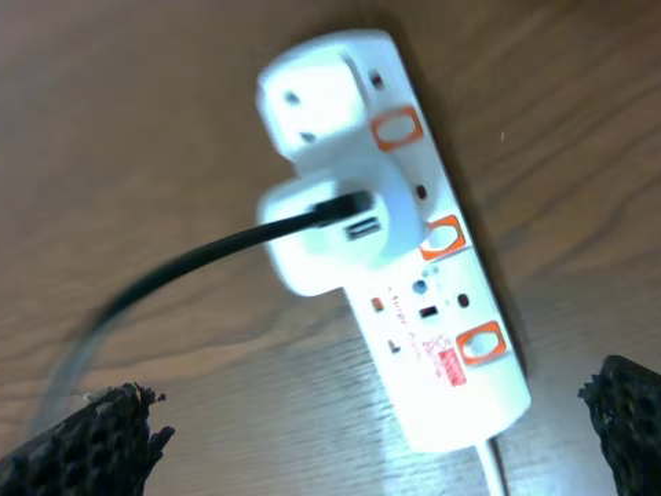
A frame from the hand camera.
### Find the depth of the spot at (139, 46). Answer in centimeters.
26.0 centimeters

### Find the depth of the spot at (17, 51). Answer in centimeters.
28.8 centimeters

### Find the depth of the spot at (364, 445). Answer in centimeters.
26.4 centimeters

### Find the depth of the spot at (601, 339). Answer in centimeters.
21.1 centimeters

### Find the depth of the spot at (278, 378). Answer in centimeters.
27.4 centimeters

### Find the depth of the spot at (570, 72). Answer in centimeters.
19.4 centimeters

